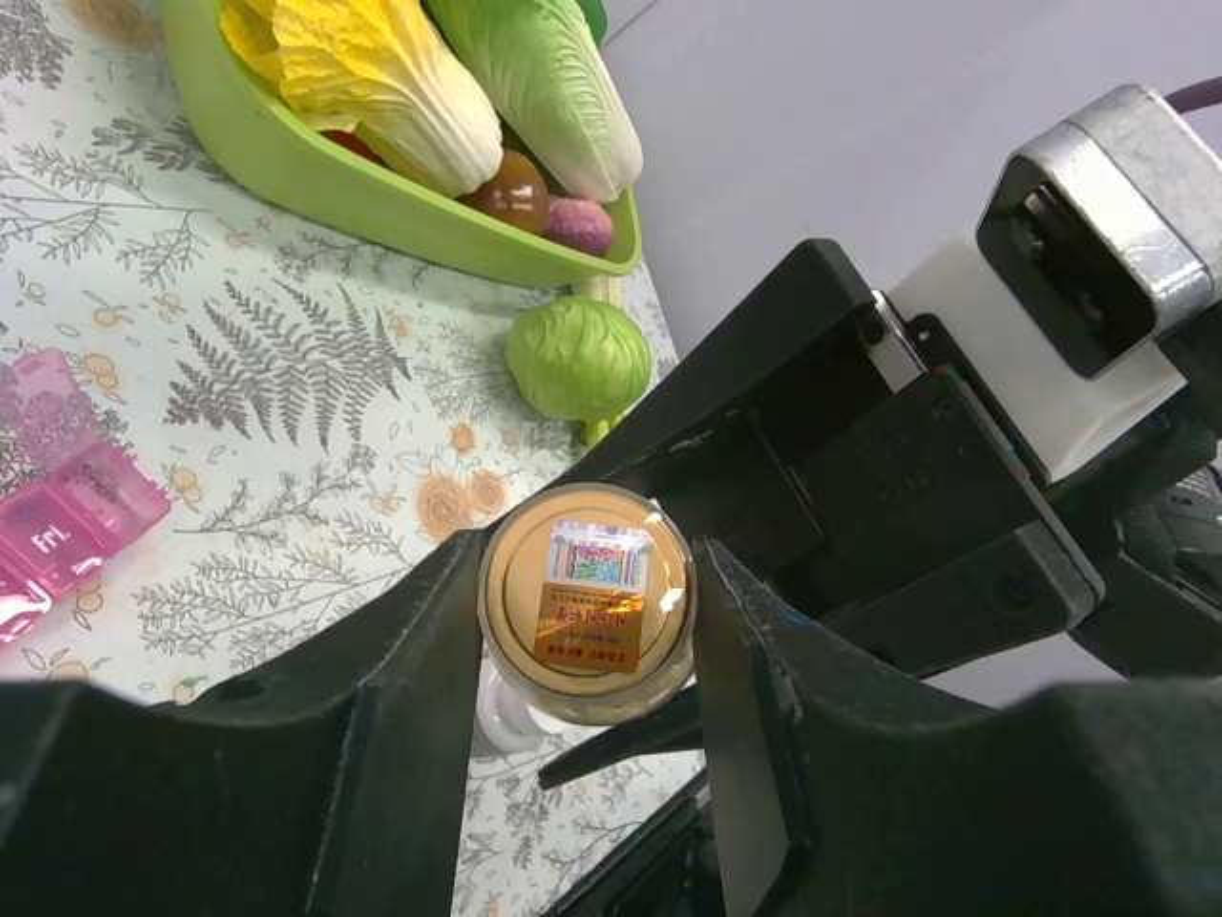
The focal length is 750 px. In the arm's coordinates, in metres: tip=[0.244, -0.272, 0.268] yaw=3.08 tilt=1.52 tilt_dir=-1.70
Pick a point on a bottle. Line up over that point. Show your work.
Bottle: pixel (587, 606)
Where the gripper would land: (589, 555)
Error right in the picture ≈ -0.009 m
Error up in the picture ≈ -0.017 m
Picture right, in the arm's axes = (cos(yaw), sin(yaw)) = (cos(3.08), sin(3.08)) = (-0.998, 0.062)
Picture up, in the arm's axes = (-sin(yaw), cos(yaw)) = (-0.062, -0.998)
Move = error right * picture right + error up * picture up = -0.009 * (-0.998, 0.062) + (-0.017) * (-0.062, -0.998) = (0.010, 0.016) m
New position = tip + move = (0.244, -0.272) + (0.010, 0.016) = (0.254, -0.256) m
Length of the move = sqrt(0.010^2 + 0.016^2) = 0.019 m
Lined up before the move (within 0.02 m)? 0.019 < 0.02, so yes
